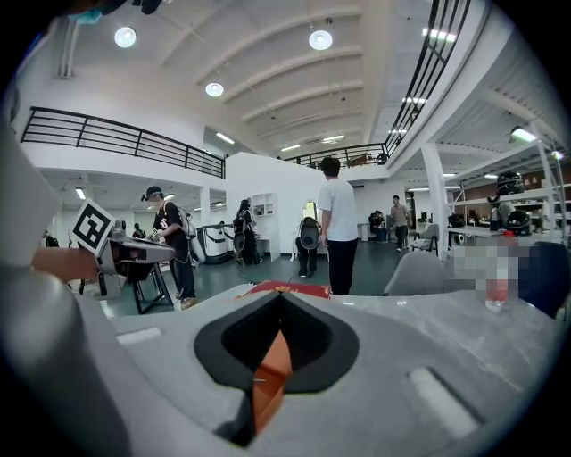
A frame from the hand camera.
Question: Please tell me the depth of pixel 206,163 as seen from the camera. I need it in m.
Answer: 3.948

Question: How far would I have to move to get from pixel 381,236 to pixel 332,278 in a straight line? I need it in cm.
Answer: 418.5

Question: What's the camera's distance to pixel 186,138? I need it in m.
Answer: 3.285

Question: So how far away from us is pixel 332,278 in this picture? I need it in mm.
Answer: 1371

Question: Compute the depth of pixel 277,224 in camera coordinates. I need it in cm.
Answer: 379.0

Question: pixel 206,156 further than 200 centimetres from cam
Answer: Yes.

